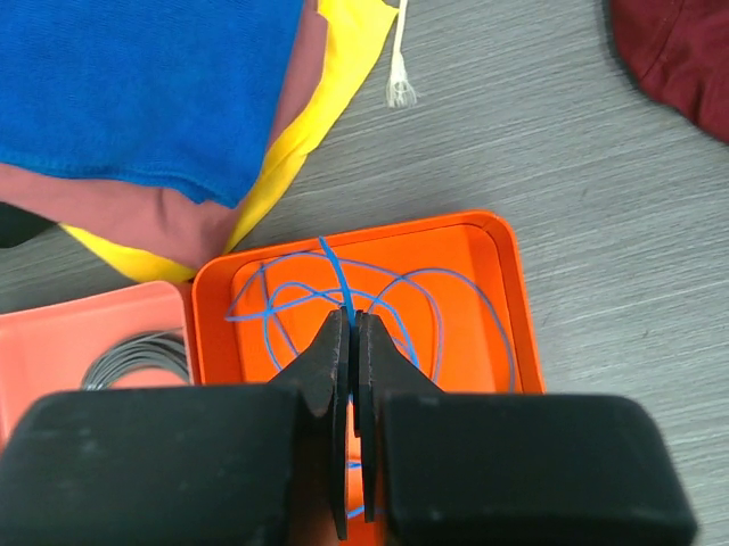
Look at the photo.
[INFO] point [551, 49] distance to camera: 29.6 centimeters
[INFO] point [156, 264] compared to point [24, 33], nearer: Point [24, 33]
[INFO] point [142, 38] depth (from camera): 19.0 centimeters
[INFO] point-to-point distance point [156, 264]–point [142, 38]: 15.2 centimeters
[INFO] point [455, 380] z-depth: 29.0 centimeters
